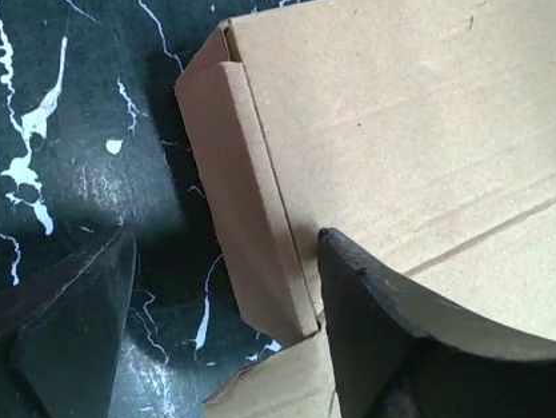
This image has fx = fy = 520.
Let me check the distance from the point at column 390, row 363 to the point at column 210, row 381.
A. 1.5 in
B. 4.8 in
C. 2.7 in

B

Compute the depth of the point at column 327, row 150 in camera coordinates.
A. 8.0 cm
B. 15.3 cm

B

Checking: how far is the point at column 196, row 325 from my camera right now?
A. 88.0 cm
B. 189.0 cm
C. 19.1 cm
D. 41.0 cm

C

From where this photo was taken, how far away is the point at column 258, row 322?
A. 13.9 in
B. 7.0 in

B

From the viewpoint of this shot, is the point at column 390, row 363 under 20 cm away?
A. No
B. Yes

B

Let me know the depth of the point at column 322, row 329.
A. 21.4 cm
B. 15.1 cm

B

